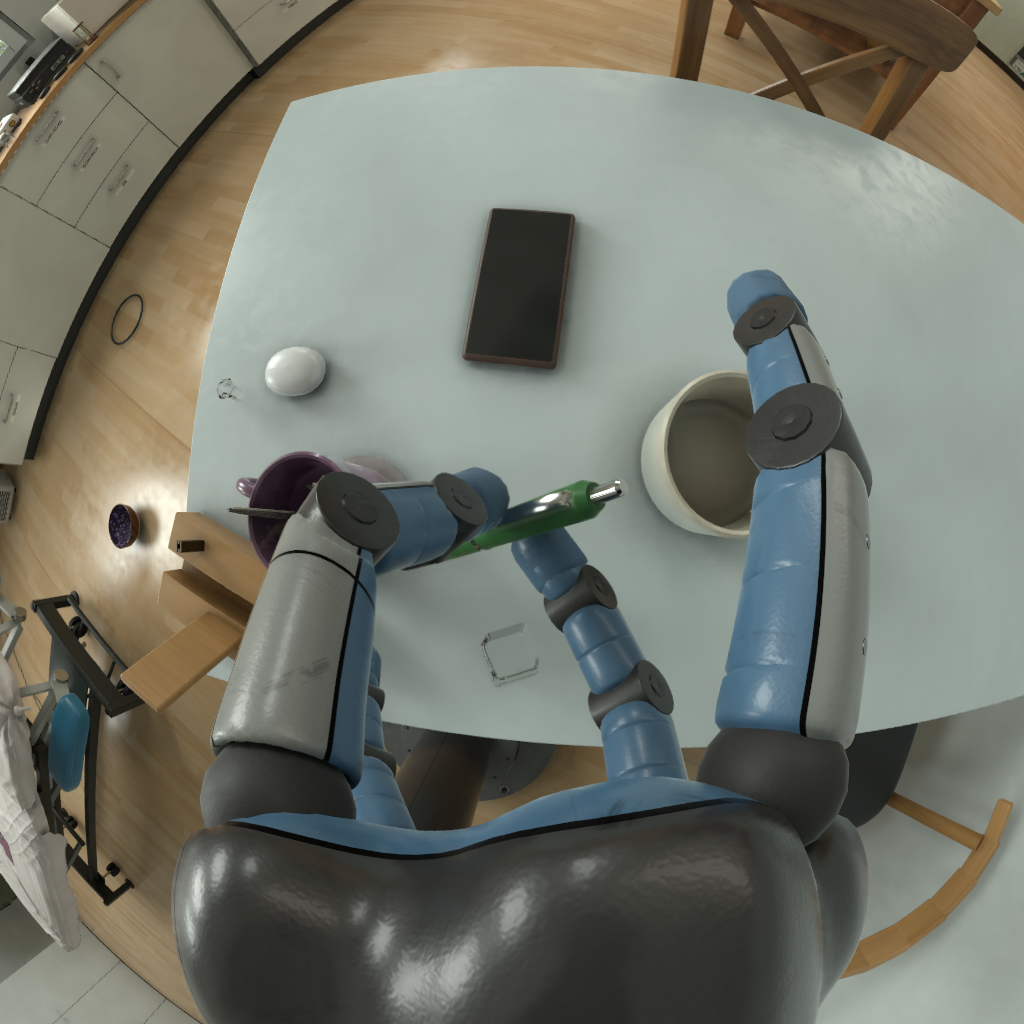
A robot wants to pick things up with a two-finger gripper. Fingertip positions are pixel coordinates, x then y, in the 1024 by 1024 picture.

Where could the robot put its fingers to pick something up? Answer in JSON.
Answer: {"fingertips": [[299, 408], [300, 341]]}

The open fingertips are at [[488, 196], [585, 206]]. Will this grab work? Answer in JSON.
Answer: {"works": false, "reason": "misses"}

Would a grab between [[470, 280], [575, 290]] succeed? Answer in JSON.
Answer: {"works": true}

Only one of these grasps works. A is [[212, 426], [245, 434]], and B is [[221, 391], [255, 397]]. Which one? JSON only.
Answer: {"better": "B", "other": "misses"}

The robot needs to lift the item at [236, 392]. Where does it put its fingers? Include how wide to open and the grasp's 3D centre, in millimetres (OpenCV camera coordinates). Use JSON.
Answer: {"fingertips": [[237, 410], [240, 375]], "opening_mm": 35, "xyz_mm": [-260, -114, 375]}

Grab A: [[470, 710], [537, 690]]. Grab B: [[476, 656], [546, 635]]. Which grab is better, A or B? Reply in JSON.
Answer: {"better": "B", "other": "misses"}

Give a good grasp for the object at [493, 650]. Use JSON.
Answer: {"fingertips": [[478, 660], [546, 637]]}

